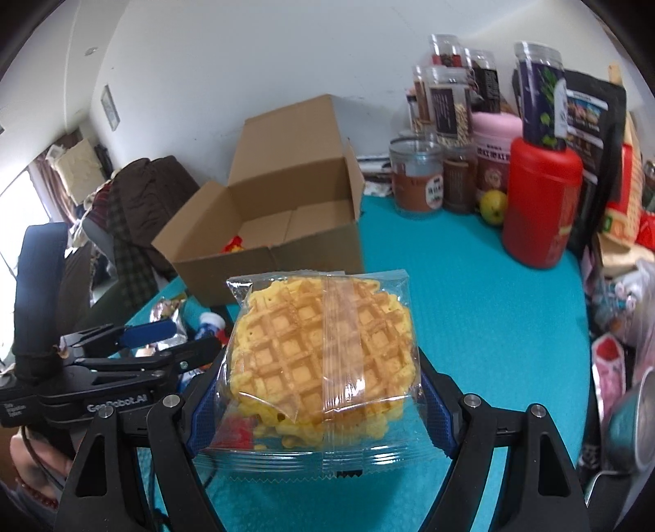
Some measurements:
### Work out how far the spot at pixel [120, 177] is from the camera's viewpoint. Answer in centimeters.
The camera is 62.7 cm from the spot at pixel [120, 177].

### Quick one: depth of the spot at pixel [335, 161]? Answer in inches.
The depth is 16.1 in.

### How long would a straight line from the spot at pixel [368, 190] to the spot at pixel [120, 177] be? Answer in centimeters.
About 84.3 cm apart.

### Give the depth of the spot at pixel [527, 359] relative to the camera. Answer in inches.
Roughly 6.7 in.

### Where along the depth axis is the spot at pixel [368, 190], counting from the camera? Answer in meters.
About 0.490 m from the camera.

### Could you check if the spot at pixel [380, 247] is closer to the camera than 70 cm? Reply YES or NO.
YES

